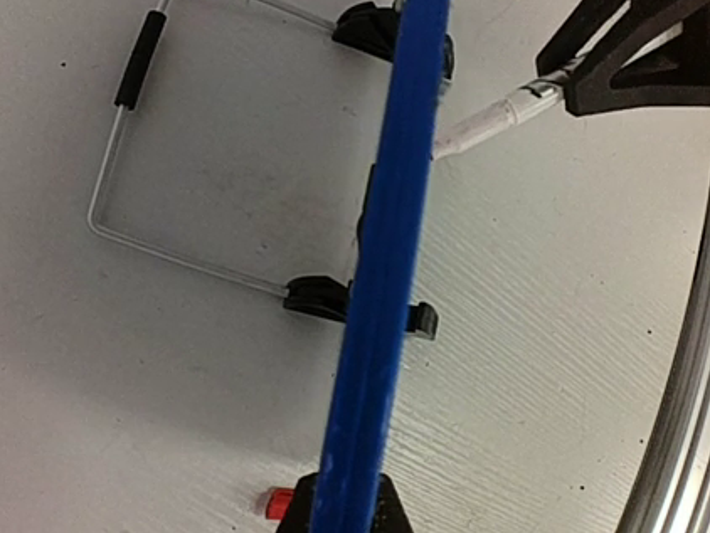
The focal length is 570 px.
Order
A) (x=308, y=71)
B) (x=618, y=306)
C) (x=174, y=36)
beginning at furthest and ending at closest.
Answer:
(x=618, y=306)
(x=308, y=71)
(x=174, y=36)

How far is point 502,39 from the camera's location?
1.206 ft

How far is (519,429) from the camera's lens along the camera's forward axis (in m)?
0.31

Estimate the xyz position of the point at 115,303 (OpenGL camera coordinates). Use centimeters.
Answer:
(-10.5, -1.8, -23.8)

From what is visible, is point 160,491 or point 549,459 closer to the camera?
point 160,491

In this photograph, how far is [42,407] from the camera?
217 millimetres

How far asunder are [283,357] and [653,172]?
324 mm

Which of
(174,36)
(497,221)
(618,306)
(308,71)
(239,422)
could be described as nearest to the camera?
(239,422)

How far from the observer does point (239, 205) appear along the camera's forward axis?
0.886 feet

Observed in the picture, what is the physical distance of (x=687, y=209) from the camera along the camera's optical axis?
41.6 centimetres

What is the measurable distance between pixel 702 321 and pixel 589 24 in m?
0.31

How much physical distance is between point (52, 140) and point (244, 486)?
0.18 metres

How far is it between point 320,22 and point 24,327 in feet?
0.74

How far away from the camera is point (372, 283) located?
59 millimetres

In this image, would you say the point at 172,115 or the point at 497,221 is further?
the point at 497,221

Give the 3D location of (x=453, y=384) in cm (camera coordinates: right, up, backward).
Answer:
(5.2, -6.3, -29.6)

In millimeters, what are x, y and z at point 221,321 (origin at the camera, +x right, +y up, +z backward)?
(-61, -26, -256)

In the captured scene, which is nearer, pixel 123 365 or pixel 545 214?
pixel 123 365

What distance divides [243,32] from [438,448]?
0.801 feet

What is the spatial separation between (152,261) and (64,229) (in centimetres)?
4.3

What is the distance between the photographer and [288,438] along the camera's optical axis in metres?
0.26

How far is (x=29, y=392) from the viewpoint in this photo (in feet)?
0.71

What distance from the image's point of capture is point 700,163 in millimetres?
440
